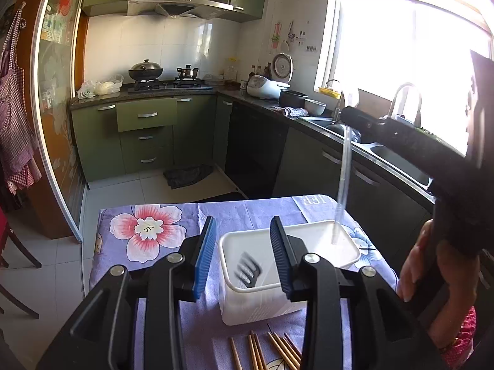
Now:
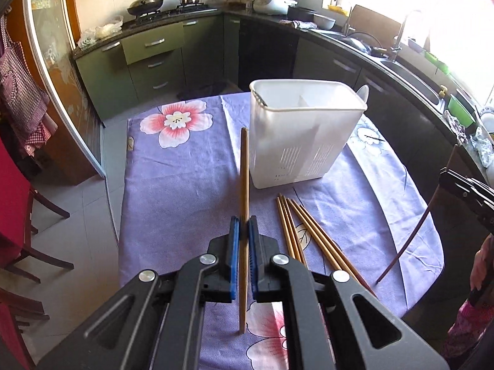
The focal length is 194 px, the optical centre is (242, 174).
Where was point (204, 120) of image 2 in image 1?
[176, 234]
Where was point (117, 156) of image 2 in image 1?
[96, 224]
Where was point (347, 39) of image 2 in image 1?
[336, 126]
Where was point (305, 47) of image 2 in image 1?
[294, 137]
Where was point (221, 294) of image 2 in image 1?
on the gripper
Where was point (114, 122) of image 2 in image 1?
[99, 187]
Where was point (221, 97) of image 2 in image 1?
[198, 206]
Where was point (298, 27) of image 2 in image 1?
[288, 115]
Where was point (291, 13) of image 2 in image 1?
[283, 99]
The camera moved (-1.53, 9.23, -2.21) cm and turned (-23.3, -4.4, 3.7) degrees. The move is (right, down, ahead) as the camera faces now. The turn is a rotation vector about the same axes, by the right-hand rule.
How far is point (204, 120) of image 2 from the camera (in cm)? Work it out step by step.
Same point in image 1: (176, 234)
Lens distortion: too large to triangulate
Estimated depth ≈ 40.4 cm
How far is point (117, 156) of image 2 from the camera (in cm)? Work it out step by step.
Same point in image 1: (96, 224)
Lens distortion: too large to triangulate
Estimated depth ≈ 126.3 cm
